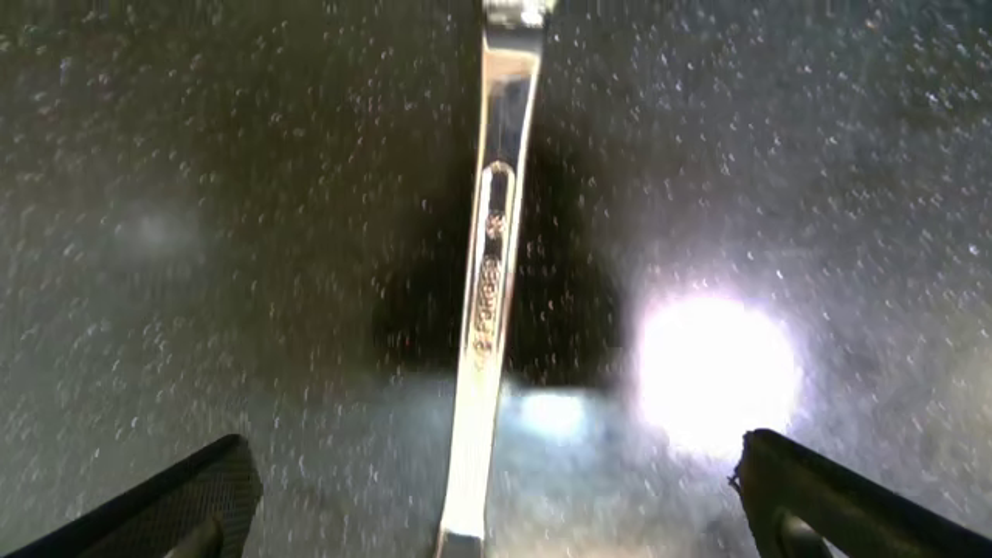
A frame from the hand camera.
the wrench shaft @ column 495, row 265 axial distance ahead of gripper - 0.056 meters.
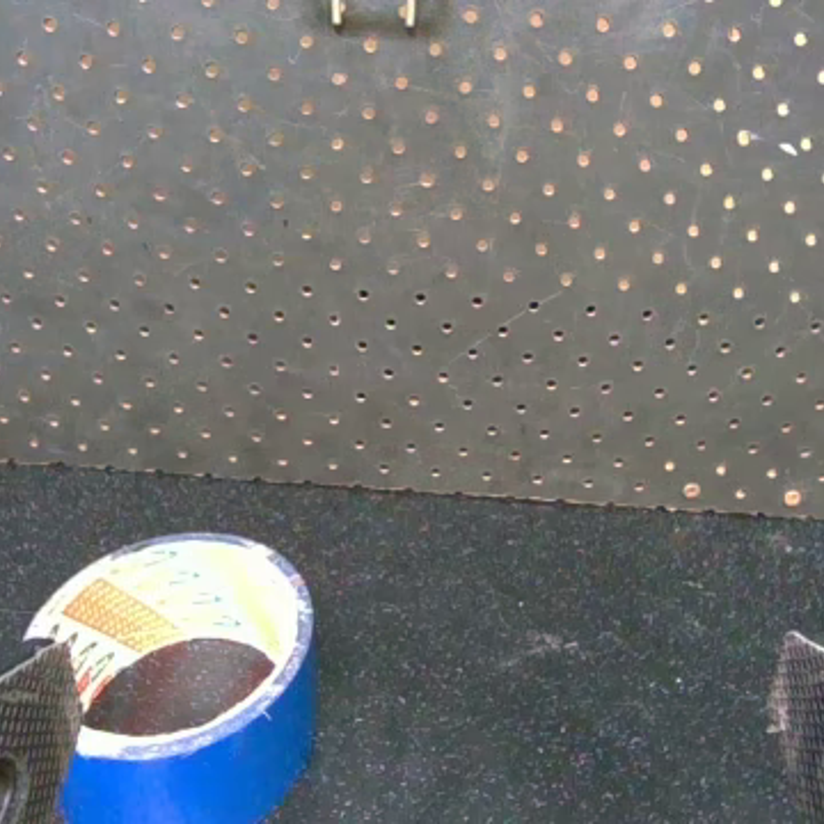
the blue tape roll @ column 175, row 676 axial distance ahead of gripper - 0.125 meters.
